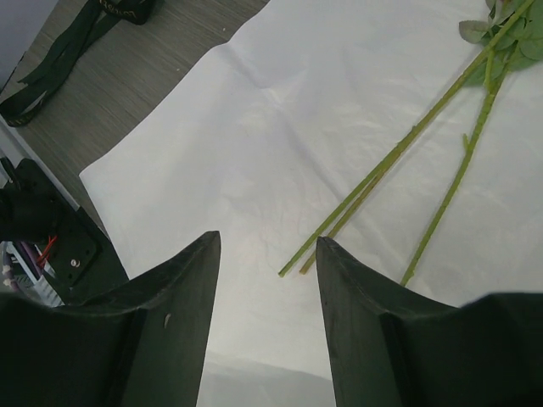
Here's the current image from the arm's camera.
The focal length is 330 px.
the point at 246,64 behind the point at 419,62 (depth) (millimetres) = 63
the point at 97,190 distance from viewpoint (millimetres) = 419
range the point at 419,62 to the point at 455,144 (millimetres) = 84
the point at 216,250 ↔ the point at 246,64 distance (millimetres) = 285
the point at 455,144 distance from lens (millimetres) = 284
